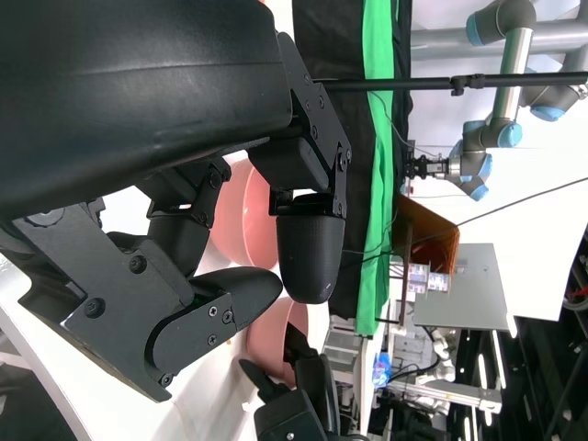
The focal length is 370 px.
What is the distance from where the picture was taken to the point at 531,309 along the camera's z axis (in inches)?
81.32

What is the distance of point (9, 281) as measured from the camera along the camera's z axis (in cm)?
18.0

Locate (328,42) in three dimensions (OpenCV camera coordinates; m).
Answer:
(0.064, -0.388, 0.789)

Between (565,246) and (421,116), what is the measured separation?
1014mm

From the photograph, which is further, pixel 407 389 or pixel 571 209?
pixel 407 389

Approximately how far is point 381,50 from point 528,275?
1.717m

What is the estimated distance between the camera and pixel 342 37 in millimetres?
782

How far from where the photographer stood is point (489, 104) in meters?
1.761

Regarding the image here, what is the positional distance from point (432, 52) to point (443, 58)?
0.061m

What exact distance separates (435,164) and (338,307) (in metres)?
0.638

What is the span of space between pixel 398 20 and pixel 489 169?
0.616 m

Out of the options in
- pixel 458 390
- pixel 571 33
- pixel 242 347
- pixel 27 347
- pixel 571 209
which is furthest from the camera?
pixel 458 390

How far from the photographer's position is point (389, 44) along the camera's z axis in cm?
85.5

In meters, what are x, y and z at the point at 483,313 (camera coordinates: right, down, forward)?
(0.717, 0.362, 1.405)

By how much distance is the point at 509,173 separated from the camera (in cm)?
183.5

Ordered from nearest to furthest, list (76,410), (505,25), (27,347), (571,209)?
(27,347) < (76,410) < (505,25) < (571,209)

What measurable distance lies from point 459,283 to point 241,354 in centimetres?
134.7

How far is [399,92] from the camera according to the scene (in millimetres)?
1115

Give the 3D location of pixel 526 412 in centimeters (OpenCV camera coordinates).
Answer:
(263.5, 222.6, 416.7)

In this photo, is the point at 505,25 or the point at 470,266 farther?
the point at 470,266

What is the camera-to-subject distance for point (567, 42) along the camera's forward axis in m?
1.407

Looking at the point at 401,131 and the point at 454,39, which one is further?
the point at 454,39

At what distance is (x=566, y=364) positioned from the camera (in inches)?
151.60
